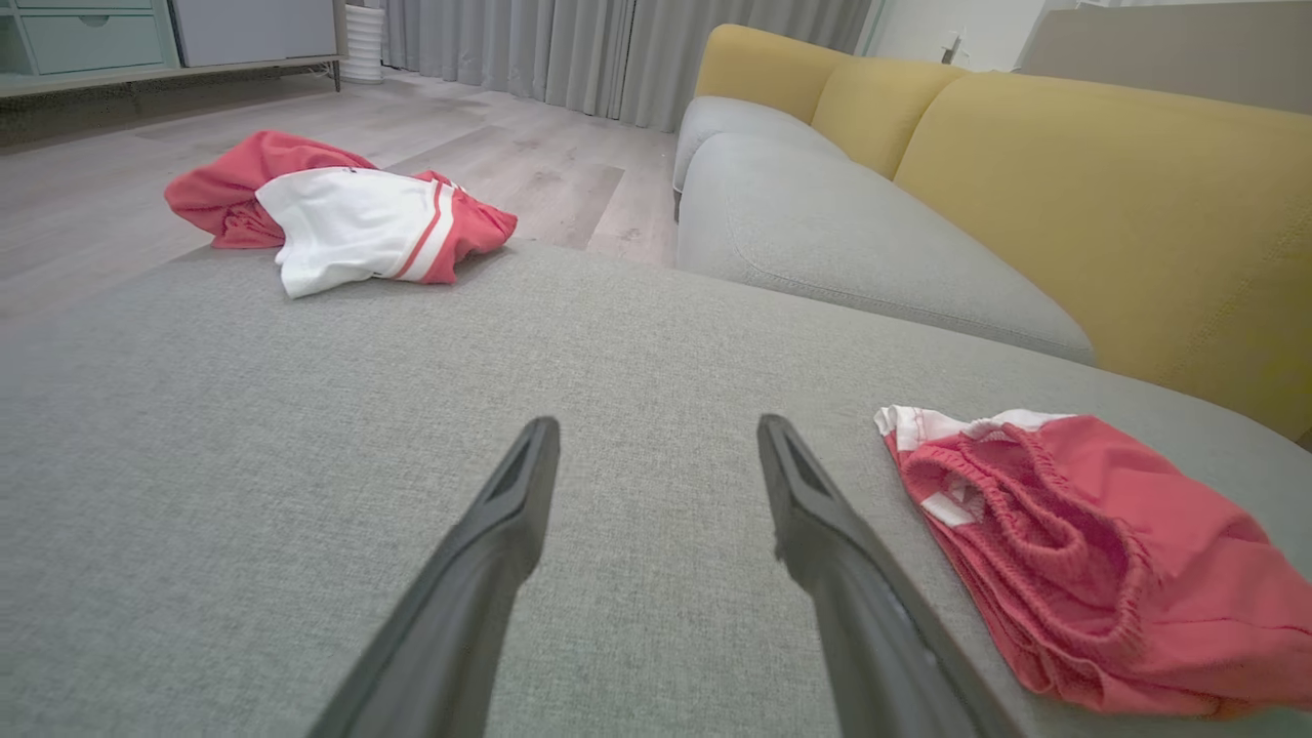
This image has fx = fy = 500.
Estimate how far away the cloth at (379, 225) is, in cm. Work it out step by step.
True size ~ 15.5 cm
Endpoints: (286, 235), (507, 213)
Size in the image = sqrt((507 - 286)**2 + (235 - 213)**2) = 222 px
Distance from the camera = focal length * true size / size in the image = 500 * 15.5 / 222 = 34.9 cm
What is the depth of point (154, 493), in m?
0.179
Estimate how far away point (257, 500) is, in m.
0.186
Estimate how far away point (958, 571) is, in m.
0.216
